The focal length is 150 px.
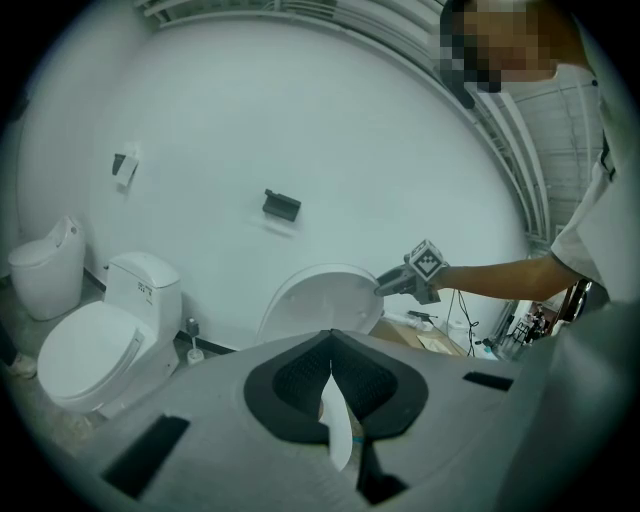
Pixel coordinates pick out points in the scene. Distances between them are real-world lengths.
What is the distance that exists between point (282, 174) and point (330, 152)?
271 millimetres

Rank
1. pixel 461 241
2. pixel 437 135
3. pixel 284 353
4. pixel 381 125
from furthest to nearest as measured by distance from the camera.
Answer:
pixel 461 241 → pixel 437 135 → pixel 381 125 → pixel 284 353

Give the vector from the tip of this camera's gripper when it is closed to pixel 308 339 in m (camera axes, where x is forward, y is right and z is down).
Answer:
(-0.016, -0.018, 0.003)

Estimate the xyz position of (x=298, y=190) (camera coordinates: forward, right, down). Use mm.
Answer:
(705, -125, -325)

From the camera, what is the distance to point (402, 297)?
97.5 cm

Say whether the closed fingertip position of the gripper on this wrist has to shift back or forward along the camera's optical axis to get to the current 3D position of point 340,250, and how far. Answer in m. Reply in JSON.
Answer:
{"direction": "forward", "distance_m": 0.703}

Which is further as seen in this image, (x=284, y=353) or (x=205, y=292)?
(x=205, y=292)

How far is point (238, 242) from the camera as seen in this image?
705mm

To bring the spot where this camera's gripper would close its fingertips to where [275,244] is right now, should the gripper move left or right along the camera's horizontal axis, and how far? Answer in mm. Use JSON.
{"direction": "left", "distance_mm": 253}

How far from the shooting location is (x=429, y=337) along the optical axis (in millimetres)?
808

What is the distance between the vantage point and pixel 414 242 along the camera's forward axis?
34.99 inches

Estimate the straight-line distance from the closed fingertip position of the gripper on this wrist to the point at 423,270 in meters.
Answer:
0.305

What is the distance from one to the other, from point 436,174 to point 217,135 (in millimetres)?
1337

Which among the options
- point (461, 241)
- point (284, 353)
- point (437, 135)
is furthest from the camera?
point (461, 241)

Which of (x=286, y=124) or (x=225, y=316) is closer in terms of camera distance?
(x=286, y=124)

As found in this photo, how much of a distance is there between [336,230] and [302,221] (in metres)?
0.183

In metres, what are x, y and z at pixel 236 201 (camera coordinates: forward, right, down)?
(0.660, -0.430, -0.270)

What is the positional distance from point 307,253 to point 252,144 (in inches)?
24.77

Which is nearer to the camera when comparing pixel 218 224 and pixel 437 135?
pixel 218 224

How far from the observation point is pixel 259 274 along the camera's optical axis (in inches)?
29.91

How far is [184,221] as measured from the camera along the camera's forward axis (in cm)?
62.1

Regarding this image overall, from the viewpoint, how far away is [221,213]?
658 millimetres

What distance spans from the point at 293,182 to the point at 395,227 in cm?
62.3

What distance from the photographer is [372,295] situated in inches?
16.39

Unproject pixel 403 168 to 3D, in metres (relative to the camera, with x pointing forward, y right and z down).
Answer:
(0.767, 0.474, -0.524)

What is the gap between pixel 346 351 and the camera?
85mm

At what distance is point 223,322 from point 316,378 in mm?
978
